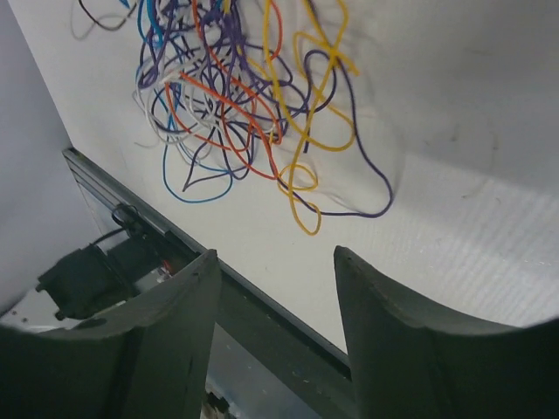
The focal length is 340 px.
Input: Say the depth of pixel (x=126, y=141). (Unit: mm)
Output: roughly 422 millimeters
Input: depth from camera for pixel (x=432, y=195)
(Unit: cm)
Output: roughly 17.5 centimeters
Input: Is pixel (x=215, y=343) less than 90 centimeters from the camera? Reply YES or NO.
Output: YES
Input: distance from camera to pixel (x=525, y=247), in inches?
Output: roughly 6.2 inches
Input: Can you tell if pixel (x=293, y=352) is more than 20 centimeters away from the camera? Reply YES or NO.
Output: YES
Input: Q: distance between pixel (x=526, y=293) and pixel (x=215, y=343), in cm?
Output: roughly 53.9 centimeters
